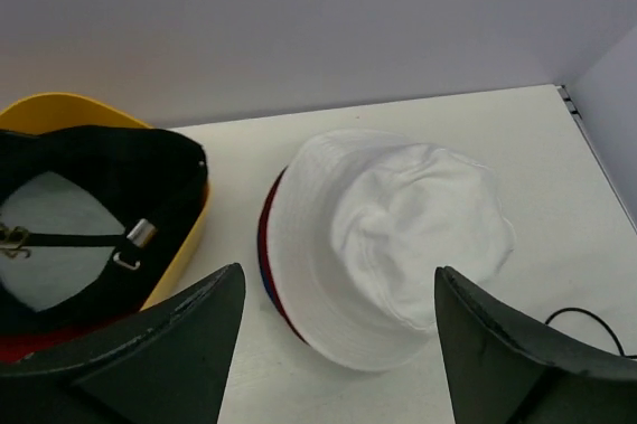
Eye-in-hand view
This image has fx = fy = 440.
Does the end effector need a leftward or rightward shift to align with the black cap at (146, 161)?
A. right
B. left
B
Estimate how far the yellow basket at (56, 114) sits to the left or right of the gripper tips.
A. left 299 millimetres
B. right 299 millimetres
A
Find the distance between the yellow basket at (56, 114) and the camera.
A. 54 millimetres
B. 109 millimetres
C. 435 millimetres
D. 217 millimetres
C
